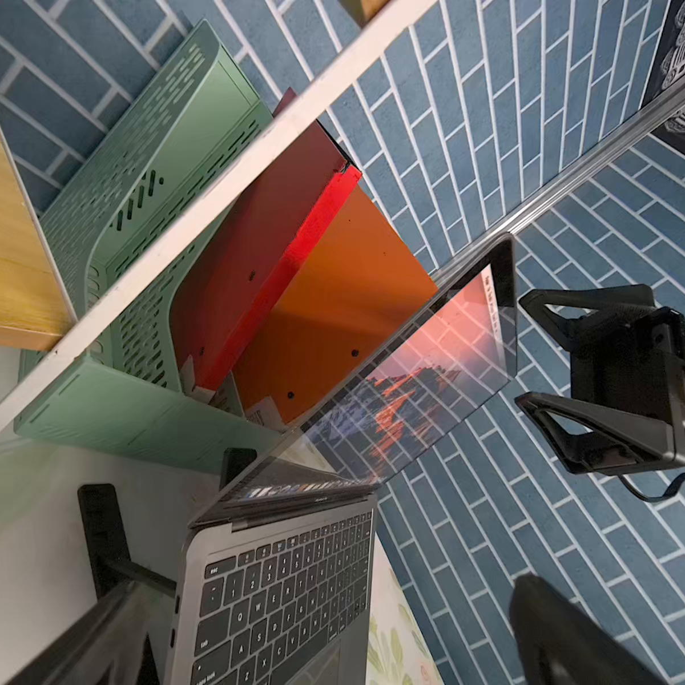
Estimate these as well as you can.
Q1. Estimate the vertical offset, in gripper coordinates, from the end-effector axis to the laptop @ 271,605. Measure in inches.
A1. 5.7 in down

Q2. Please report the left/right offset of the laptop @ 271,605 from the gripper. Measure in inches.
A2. 1.4 in to the left

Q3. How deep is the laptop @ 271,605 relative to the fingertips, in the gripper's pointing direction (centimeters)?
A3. 8.9 cm

